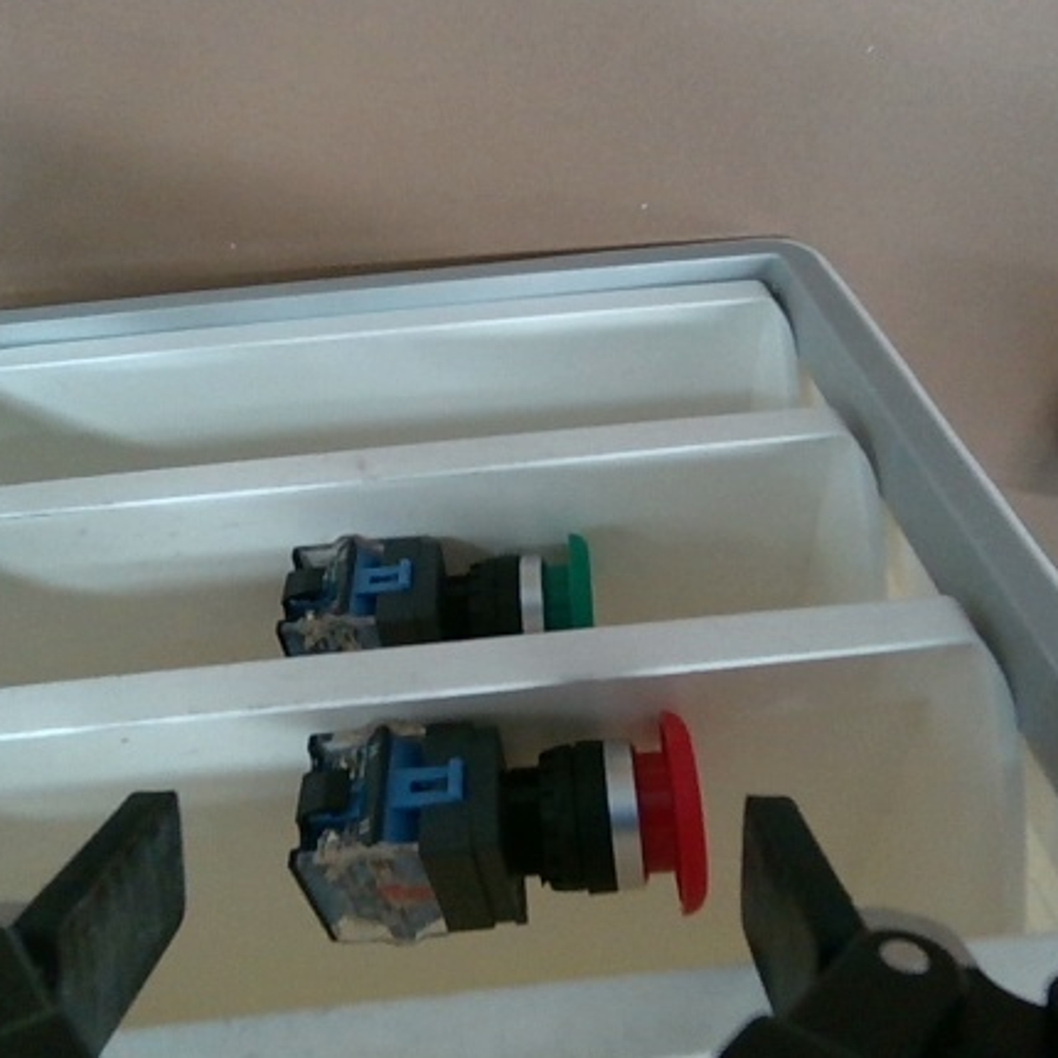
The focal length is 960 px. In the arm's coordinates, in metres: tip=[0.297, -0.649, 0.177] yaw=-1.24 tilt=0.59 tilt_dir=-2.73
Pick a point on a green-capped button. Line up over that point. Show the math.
Green-capped button: at (441, 594)
Spot straight below the gripper: (460, 728)
Error right in the picture ≈ -0.005 m
Error up in the picture ≈ -0.016 m, ignoring height (the point only appears above the landing spot because of the viewpoint)
Picture right, in the arm's axes = (cos(yaw), sin(yaw)) = (cos(-1.24), sin(-1.24)) = (0.325, -0.946)
Picture up, in the arm's axes = (-sin(yaw), cos(yaw)) = (0.946, 0.325)
Move = error right · picture right + error up · picture up = -0.005 · (0.325, -0.946) + (-0.016) · (0.946, 0.325) = (-0.017, 0.000) m
New position = tip + move = (0.297, -0.649) + (-0.017, 0.000) = (0.280, -0.649) m
Length of the move = √((-0.017)² + 0.000²) = 0.017 m
Lined up before moving (within 0.02 m)? 0.017 < 0.02, so yes
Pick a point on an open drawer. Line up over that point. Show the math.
Open drawer: at (909, 505)
Spot straight below the gripper: (460, 728)
Error right in the picture ≈ 0.104 m
Error up in the picture ≈ 0.012 m
Picture right, in the arm's axes = (cos(yaw), sin(yaw)) = (cos(-1.24), sin(-1.24)) = (0.325, -0.946)
Picture up, in the arm's axes = (-sin(yaw), cos(yaw)) = (0.946, 0.325)
Move = error right · picture right + error up · picture up = 0.104 · (0.325, -0.946) + 0.012 · (0.946, 0.325) = (0.045, -0.094) m
New position = tip + move = (0.297, -0.649) + (0.045, -0.094) = (0.342, -0.743) m
Length of the move = √(0.045² + (-0.094)²) = 0.104 m
Lined up before moving (within 0.02 m)? 0.104 ≥ 0.02, so no
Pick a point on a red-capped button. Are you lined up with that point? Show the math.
Red-capped button: at (503, 823)
Spot straight below the gripper: (460, 728)
Error right in the picture ≈ 0.007 m
Error up in the picture ≈ -0.011 m
Picture right, in the arm's axes = (cos(yaw), sin(yaw)) = (cos(-1.24), sin(-1.24)) = (0.325, -0.946)
Picture up, in the arm's axes = (-sin(yaw), cos(yaw)) = (0.946, 0.325)
Move = error right · picture right + error up · picture up = 0.007 · (0.325, -0.946) + (-0.011) · (0.946, 0.325) = (-0.008, -0.010) m
New position = tip + move = (0.297, -0.649) + (-0.008, -0.010) = (0.289, -0.659) m
Length of the move = √((-0.008)² + (-0.010)²) = 0.013 m
Lined up (within 0.02 m)? 0.013 < 0.02, so yes
